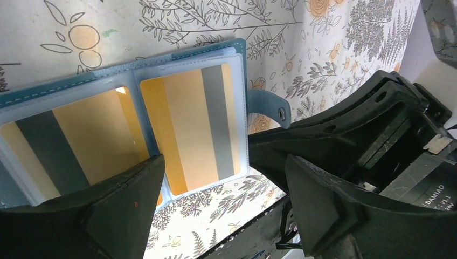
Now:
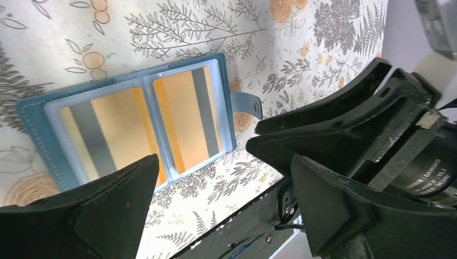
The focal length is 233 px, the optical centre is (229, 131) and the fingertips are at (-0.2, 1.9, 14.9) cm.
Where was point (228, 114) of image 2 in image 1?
[247, 121]
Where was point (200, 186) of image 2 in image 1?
[203, 203]
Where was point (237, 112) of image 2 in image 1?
[255, 118]
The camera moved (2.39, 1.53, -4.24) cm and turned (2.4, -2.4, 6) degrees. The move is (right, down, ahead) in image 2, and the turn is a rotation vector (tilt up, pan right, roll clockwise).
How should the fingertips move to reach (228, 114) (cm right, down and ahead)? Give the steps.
Same point in image 1: (247, 121)
Lens distortion: small
With the camera's turn undone = (247, 121) rotated by (-2.4, 2.4, -6) degrees = (256, 128)
Parallax in x = 256 - 228 = 28 px
Pixels from centre = 256 - 229 = 27 px
Depth = (focal length · move right - pixels from centre · move ahead) / parallax = (233 · 2.39 - 27 · (-4.24)) / 28 = (556.87 - (-114.48)) / 28 = 671.35 / 28 = 24.0 cm
Right of the camera = (x - centre x) · depth / focal length = (228 - 229) · 24.0 / 233 = -0.1 cm
Down from the camera = (y - centre y) · depth / focal length = (114 - 131) · 24.0 / 233 = -1.8 cm
From the fingertips = (right, down, depth) - fingertips = (-0.1, -1.8, 24.0) - (-0.2, 1.9, 14.9) = (0.1, -3.7, 9.1) cm
Between the fingers? no
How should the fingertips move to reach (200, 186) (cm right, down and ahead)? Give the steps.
Same point in image 1: (203, 203)
Lens distortion: small
With the camera's turn undone = (203, 203) rotated by (-2.4, 2.4, -6) degrees = (221, 215)
Parallax in y = 215 - 186 = 29 px
Pixels from centre = 215 - 131 = 84 px
Depth = (focal length · move down - pixels from centre · move ahead) / parallax = (233 · 1.53 - 84 · (-4.24)) / 29 = (356.49 - (-356.16)) / 29 = 712.65 / 29 = 24.6 cm
Right of the camera = (x - centre x) · depth / focal length = (200 - 229) · 24.6 / 233 = -3.1 cm
Down from the camera = (y - centre y) · depth / focal length = (186 - 131) · 24.6 / 233 = 5.8 cm
From the fingertips = (right, down, depth) - fingertips = (-3.1, 5.8, 24.6) - (-0.2, 1.9, 14.9) = (-2.9, 3.9, 9.7) cm
Between the fingers? no
